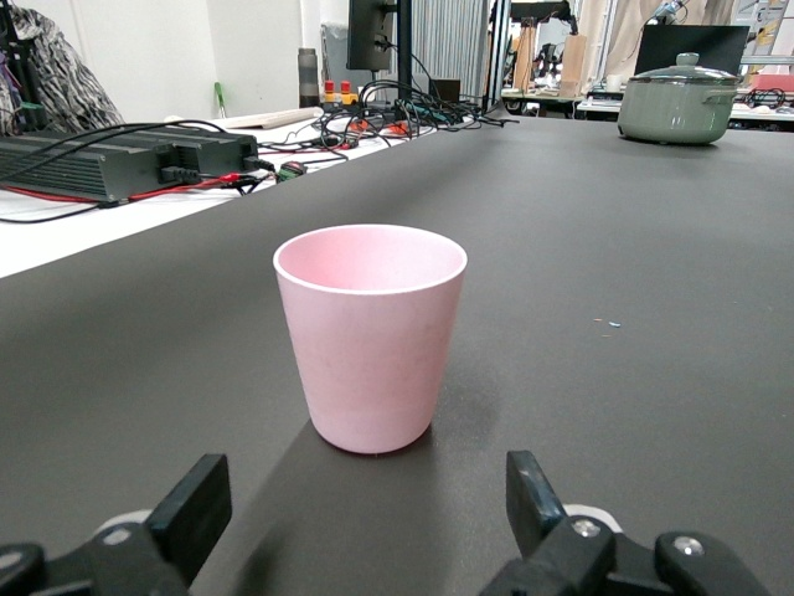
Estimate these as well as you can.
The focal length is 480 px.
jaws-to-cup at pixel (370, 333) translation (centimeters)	left by 0.0; up by 5.1; forward by 0.9
